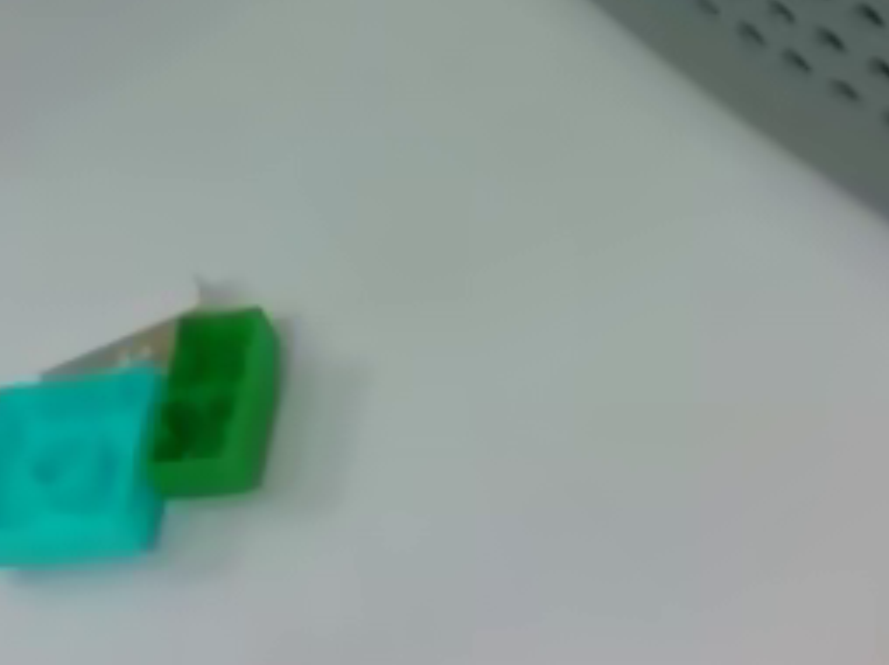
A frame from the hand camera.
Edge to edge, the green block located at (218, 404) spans 18 millimetres.
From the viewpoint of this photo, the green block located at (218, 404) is 346 millimetres away.
